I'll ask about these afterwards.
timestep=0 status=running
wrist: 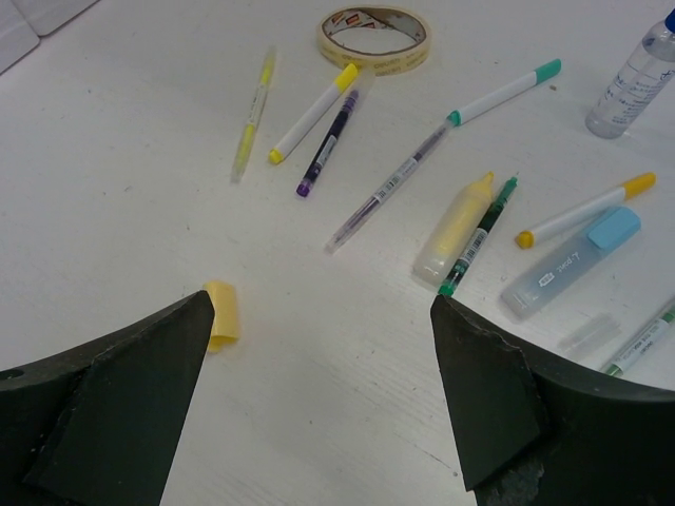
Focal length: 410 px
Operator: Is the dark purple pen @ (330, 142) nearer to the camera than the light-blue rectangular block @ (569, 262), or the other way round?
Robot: the light-blue rectangular block
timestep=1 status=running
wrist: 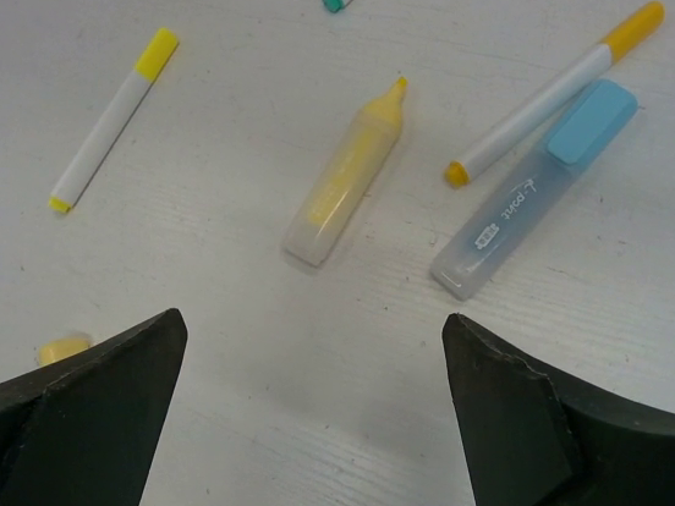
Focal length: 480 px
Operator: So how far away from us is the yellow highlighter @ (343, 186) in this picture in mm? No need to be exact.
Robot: 232 millimeters
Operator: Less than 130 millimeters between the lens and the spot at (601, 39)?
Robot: no
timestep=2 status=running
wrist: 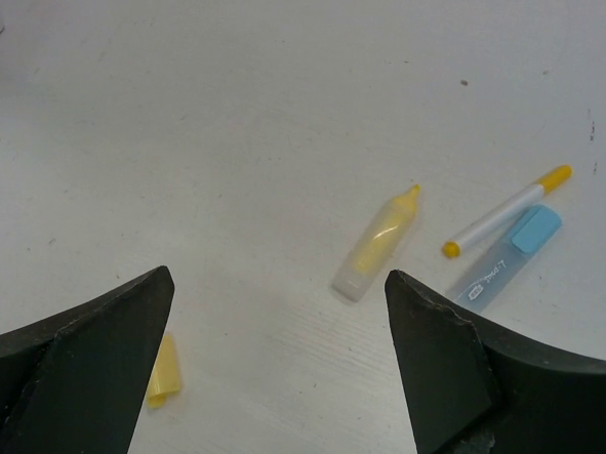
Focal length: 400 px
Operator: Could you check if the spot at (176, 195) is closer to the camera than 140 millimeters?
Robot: no
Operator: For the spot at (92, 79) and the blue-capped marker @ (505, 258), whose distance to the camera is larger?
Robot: the spot at (92, 79)
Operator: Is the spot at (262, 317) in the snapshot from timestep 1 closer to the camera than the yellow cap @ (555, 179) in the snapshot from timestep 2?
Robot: yes
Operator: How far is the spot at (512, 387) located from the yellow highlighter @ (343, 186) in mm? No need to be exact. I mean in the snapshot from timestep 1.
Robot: 152 millimeters
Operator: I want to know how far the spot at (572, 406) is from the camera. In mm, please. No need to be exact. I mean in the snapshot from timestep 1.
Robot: 78 millimeters
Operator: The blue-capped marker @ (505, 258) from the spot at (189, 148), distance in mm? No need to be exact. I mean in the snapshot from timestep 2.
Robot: 264 millimeters
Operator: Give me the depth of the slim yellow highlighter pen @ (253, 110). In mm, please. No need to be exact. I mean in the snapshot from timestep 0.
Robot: 351 millimeters
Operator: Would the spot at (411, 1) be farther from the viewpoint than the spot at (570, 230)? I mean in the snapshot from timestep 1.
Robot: yes
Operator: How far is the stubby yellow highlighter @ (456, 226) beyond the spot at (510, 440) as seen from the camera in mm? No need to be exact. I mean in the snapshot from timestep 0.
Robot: 209 millimeters
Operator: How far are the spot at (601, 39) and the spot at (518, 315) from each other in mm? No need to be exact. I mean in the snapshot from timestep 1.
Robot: 138 millimeters
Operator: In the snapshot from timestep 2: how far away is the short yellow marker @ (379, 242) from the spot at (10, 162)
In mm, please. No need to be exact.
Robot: 326 millimeters
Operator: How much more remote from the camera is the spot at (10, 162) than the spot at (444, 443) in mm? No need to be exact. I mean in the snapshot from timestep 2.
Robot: 253 millimeters
